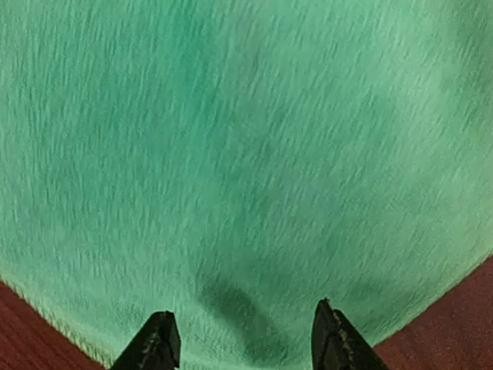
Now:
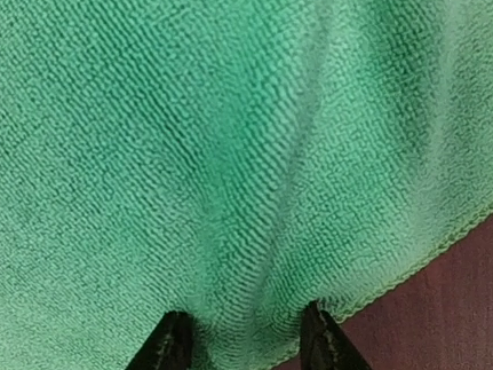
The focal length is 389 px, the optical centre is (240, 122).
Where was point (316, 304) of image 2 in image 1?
on the gripper
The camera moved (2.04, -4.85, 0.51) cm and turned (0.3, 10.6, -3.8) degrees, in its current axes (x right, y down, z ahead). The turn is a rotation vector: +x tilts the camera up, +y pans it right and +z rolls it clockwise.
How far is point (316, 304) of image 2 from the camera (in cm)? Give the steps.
Same point in image 1: it moves with the camera, so can't triangulate
Estimated depth ≈ 9.3 cm
